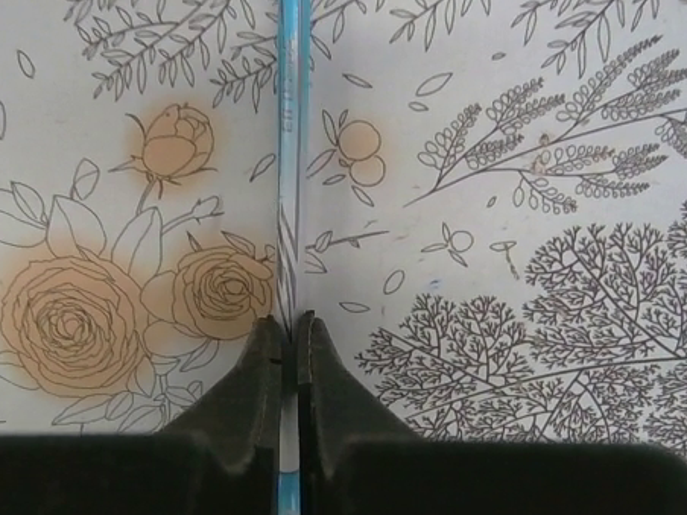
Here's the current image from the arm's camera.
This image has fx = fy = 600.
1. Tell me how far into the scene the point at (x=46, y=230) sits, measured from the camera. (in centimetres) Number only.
14.6
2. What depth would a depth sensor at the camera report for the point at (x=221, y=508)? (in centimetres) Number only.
4.5
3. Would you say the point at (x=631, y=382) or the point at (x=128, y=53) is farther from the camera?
point at (x=631, y=382)
